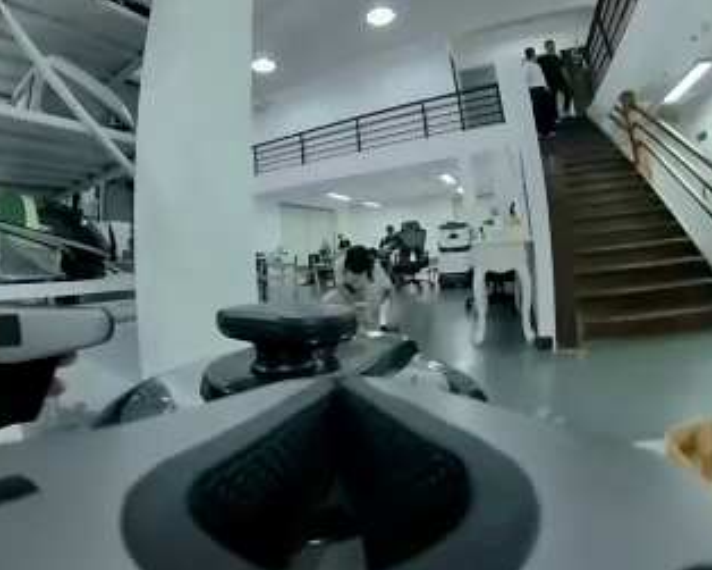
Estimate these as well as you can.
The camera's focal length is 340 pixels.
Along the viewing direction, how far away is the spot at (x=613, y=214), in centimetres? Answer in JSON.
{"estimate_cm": 288.1}
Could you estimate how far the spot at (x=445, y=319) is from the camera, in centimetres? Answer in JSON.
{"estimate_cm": 346.3}
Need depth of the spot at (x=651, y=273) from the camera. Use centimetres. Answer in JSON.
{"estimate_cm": 223.1}
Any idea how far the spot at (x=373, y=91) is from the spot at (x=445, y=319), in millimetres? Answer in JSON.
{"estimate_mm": 5360}
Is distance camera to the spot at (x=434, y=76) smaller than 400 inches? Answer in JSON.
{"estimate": true}
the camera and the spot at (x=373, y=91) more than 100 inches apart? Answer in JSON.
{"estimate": true}
